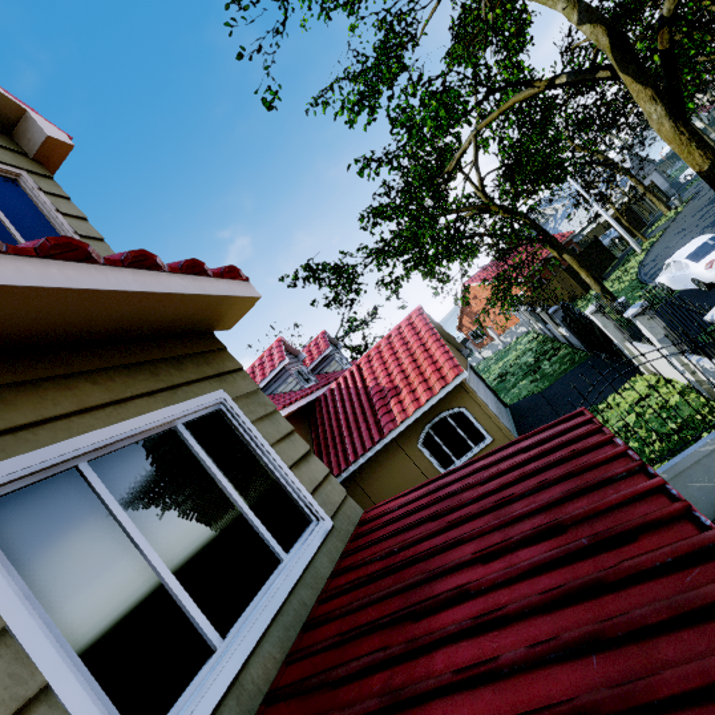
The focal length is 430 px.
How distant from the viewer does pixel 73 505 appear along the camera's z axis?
208cm

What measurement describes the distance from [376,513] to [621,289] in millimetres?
25845

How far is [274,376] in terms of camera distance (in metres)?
19.2

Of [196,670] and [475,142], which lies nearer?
[196,670]

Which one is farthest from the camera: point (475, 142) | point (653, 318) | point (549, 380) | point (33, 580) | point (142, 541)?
point (549, 380)

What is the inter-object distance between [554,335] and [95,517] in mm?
25968

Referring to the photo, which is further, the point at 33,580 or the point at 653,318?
the point at 653,318

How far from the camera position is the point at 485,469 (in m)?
3.24

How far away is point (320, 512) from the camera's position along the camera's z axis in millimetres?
3383

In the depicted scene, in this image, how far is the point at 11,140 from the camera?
371 centimetres

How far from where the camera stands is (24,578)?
1.75m

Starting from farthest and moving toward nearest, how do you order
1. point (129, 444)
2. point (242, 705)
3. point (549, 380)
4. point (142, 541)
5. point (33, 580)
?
1. point (549, 380)
2. point (129, 444)
3. point (142, 541)
4. point (242, 705)
5. point (33, 580)

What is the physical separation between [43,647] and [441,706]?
1.43 meters

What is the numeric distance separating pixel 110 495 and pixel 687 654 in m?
2.41

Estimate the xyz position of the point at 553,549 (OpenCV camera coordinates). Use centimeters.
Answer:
(89, 86, 192)

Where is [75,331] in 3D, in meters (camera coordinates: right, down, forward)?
(-1.68, -0.16, 2.58)

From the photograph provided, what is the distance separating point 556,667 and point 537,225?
2228cm

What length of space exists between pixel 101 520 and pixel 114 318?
1251 mm

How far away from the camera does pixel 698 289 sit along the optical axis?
15018mm

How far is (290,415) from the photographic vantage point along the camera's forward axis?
53.9ft

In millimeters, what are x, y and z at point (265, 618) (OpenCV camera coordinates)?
(-496, 1412, 2358)

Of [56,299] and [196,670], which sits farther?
[56,299]

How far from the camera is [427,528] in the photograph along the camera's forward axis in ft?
9.31
